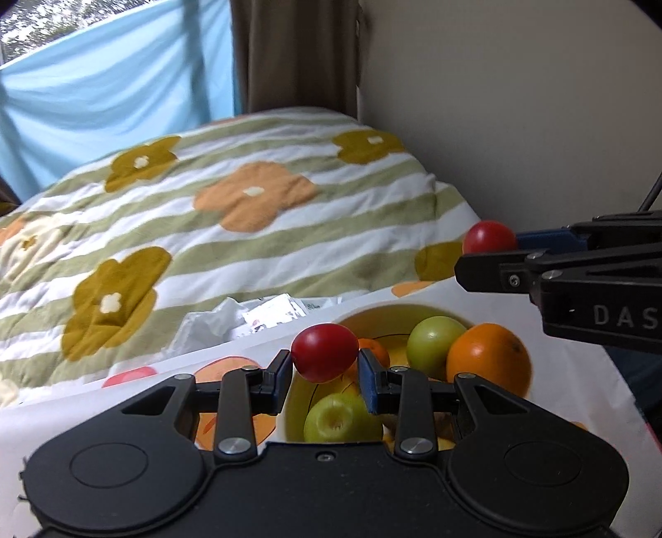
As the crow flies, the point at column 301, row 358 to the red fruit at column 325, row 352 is 1.2 cm.
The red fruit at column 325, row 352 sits 14.0 cm from the camera.
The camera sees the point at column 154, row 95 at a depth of 97.1 cm.
